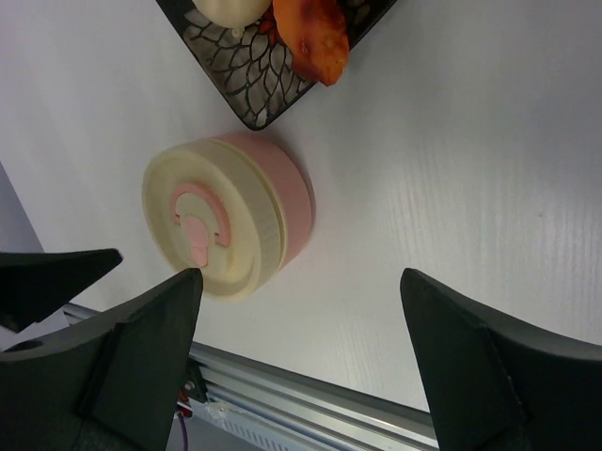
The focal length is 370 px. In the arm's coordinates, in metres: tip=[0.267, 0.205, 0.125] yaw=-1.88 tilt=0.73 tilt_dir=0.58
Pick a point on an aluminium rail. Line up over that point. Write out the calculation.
Aluminium rail: pixel (372, 423)
Going straight down, the gripper lands at: (404, 196)
Error right in the image ≈ -0.009 m
Error up in the image ≈ -0.226 m
Image right, in the arm's axes = (cos(yaw), sin(yaw)) = (cos(-1.88), sin(-1.88)) = (-0.304, -0.953)
Image up, in the arm's axes = (-sin(yaw), cos(yaw)) = (0.953, -0.304)
Move = error right * image right + error up * image up = -0.009 * (-0.304, -0.953) + (-0.226) * (0.953, -0.304) = (-0.213, 0.077) m
Goal = tip + move = (0.267, 0.205) + (-0.213, 0.077) = (0.054, 0.282) m
Distance to move = sqrt((-0.213)^2 + 0.077^2) = 0.226 m
Already lined up (within 0.02 m)? 0.226 >= 0.02, so no
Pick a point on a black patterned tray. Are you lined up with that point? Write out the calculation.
Black patterned tray: pixel (254, 94)
Going straight down, the gripper lands at: (404, 196)
Error right in the image ≈ -0.100 m
Error up in the image ≈ 0.059 m
Image right, in the arm's axes = (cos(yaw), sin(yaw)) = (cos(-1.88), sin(-1.88)) = (-0.304, -0.953)
Image up, in the arm's axes = (-sin(yaw), cos(yaw)) = (0.953, -0.304)
Move = error right * image right + error up * image up = -0.100 * (-0.304, -0.953) + 0.059 * (0.953, -0.304) = (0.087, 0.077) m
Goal = tip + move = (0.267, 0.205) + (0.087, 0.077) = (0.354, 0.282) m
Distance to move = sqrt(0.087^2 + 0.077^2) = 0.116 m
Lined up (within 0.02 m)? 0.116 >= 0.02, so no
